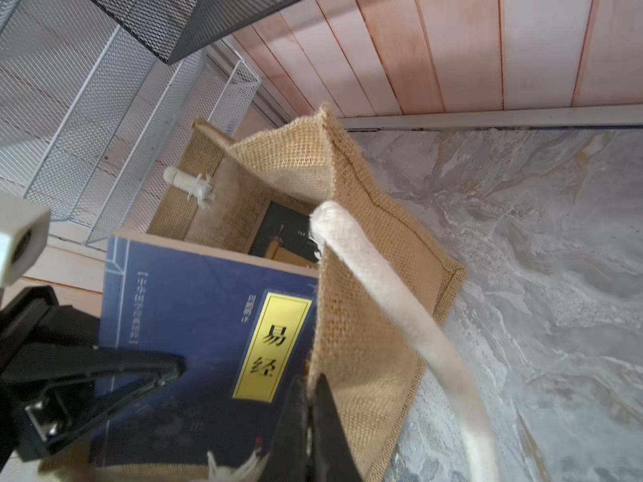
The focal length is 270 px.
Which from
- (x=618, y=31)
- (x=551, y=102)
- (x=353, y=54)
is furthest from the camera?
(x=353, y=54)

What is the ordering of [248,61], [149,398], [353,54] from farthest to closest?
[248,61] > [353,54] > [149,398]

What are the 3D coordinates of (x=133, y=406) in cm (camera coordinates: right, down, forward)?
(-11.6, 9.5, 16.3)

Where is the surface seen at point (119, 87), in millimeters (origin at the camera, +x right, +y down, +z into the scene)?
(-289, -205, 373)

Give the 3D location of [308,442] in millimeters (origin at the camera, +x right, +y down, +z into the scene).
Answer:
(-3, 48, 70)

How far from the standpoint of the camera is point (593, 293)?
235 millimetres

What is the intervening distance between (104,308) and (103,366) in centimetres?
2.8

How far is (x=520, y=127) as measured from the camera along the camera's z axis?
12.54 inches

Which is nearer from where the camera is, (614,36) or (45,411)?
(45,411)

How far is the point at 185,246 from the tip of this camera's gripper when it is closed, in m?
0.097

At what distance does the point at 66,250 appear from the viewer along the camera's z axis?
1.333ft

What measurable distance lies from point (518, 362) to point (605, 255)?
11.1cm

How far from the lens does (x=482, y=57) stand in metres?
0.316

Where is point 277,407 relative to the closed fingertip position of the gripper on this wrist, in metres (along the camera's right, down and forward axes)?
(-0.029, 0.062, 0.098)

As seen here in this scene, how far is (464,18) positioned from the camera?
11.30 inches

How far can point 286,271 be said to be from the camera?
0.512 feet

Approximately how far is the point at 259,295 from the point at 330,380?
2.87 inches

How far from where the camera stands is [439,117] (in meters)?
0.386

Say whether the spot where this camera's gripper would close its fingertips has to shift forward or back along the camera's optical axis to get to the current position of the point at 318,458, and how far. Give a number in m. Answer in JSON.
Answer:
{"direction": "back", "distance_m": 0.033}

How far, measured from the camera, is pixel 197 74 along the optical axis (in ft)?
1.413

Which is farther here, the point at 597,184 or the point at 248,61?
the point at 248,61

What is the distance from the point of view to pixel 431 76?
36.0 centimetres

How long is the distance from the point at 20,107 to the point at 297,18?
0.375 m

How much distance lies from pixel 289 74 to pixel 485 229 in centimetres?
39.7

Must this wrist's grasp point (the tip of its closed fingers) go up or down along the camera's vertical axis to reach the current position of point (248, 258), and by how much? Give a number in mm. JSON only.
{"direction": "up", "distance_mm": 40}

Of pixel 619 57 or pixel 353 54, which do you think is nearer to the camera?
pixel 619 57

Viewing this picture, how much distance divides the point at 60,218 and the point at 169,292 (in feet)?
1.242
